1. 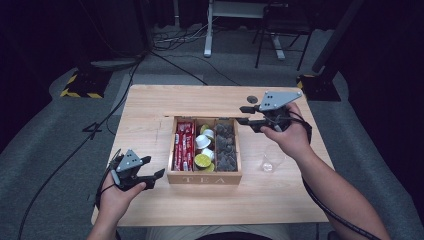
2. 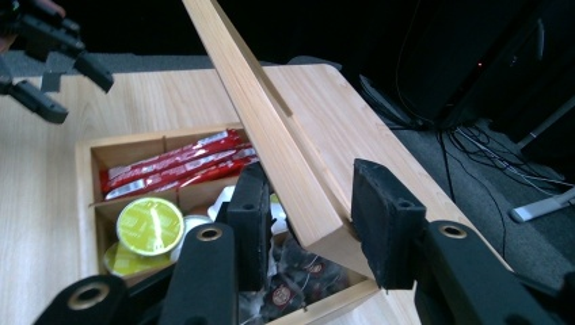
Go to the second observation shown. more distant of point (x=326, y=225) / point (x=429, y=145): point (x=429, y=145)
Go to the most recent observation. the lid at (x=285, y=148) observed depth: 9 cm
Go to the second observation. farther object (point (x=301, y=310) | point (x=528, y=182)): point (x=528, y=182)
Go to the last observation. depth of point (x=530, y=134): 179 cm
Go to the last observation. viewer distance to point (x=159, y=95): 46 cm
